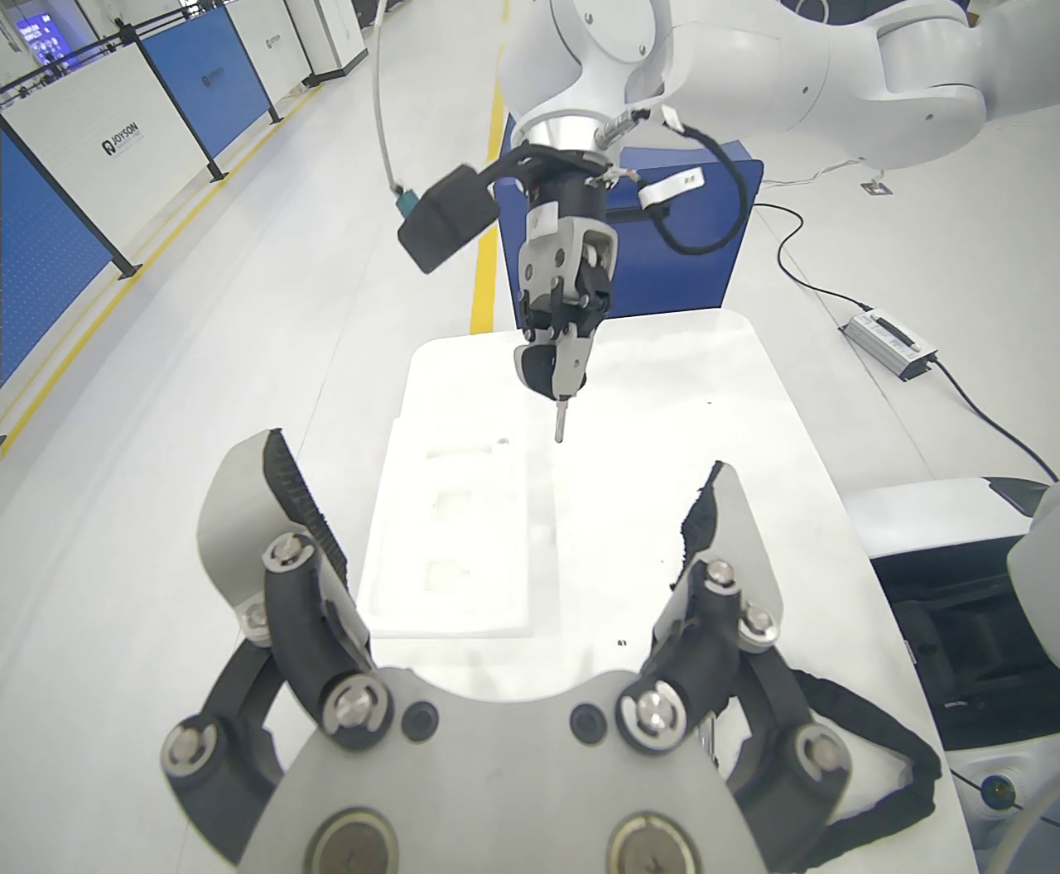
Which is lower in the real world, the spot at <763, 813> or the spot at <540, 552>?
The spot at <540, 552>.
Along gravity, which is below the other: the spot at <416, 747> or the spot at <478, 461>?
The spot at <478, 461>.
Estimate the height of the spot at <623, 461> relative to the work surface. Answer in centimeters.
0.0 centimeters.
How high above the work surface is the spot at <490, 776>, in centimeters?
41.0 centimeters.
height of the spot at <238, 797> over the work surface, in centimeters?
40.9 centimeters.
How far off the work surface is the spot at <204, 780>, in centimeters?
41.1 centimeters.
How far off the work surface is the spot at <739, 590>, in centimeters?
38.6 centimeters.
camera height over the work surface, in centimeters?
47.9 centimeters.
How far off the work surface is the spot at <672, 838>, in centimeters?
40.8 centimeters.
